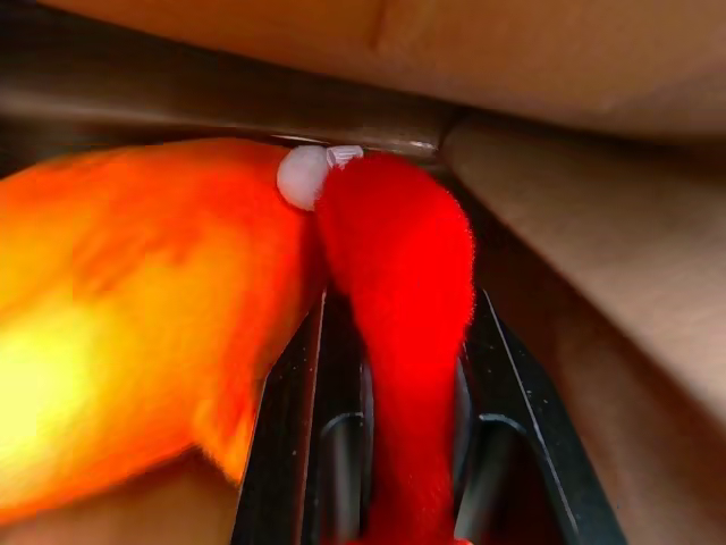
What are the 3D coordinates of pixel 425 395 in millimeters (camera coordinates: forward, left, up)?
(62, -10, -17)

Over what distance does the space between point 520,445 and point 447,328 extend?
0.059ft

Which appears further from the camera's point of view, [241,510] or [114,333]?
[114,333]

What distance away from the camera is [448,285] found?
0.066 m

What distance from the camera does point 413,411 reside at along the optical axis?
0.204ft

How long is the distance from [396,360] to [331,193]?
0.110 ft

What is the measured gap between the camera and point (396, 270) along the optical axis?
66mm

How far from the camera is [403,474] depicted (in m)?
0.062

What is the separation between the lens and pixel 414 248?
68 millimetres

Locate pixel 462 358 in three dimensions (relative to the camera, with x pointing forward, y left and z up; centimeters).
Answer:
(6.4, -1.5, -1.2)

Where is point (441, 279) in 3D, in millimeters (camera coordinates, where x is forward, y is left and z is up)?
(66, -13, -1)

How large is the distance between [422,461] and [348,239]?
3.5cm

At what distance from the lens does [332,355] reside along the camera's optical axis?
0.064 meters

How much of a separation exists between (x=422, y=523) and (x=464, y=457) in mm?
12

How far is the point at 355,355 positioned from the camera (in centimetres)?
6.3

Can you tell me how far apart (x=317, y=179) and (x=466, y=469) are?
0.194 feet

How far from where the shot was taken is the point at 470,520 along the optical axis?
6.5cm

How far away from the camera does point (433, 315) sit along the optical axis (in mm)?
64
